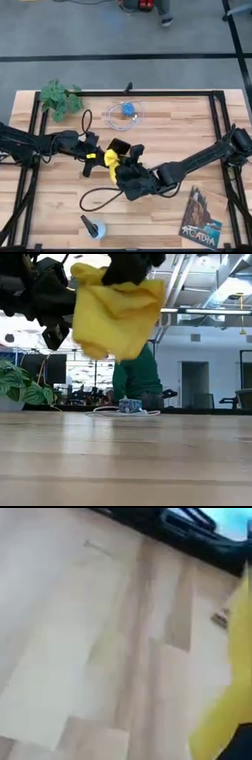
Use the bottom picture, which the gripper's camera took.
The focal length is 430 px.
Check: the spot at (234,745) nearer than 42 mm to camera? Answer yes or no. No.
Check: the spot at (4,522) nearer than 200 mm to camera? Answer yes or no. No.
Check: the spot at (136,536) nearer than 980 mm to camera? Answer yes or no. Yes.
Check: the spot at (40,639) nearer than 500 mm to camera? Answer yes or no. Yes.
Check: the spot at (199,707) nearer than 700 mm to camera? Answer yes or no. Yes.
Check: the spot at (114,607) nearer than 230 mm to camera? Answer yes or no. No.
